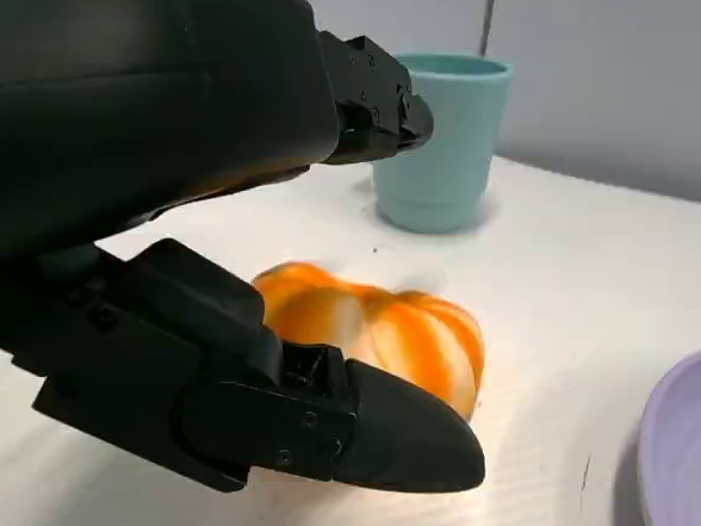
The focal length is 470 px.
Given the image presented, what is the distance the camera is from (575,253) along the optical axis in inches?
11.42

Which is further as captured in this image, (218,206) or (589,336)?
(218,206)

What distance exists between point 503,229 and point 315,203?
13.4 centimetres

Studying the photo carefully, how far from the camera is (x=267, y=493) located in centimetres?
15.4

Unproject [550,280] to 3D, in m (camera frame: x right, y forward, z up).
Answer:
(0.112, 0.264, -0.010)

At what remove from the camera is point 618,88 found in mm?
365

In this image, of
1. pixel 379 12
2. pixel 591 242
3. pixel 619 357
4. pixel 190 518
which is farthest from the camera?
pixel 379 12

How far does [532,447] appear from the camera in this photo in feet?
0.559

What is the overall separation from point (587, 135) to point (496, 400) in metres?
0.294

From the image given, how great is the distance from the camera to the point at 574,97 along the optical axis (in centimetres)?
38.4

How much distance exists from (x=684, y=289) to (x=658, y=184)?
163 millimetres

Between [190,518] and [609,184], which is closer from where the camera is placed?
[190,518]

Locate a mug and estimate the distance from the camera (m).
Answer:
(441, 142), 0.267 m

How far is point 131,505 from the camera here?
149 millimetres

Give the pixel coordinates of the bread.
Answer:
[376,329]

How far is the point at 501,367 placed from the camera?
0.674 feet

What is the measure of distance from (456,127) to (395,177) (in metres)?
0.048

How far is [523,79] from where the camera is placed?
0.399 metres

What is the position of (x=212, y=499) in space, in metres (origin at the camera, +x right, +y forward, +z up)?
(-0.045, 0.152, -0.078)
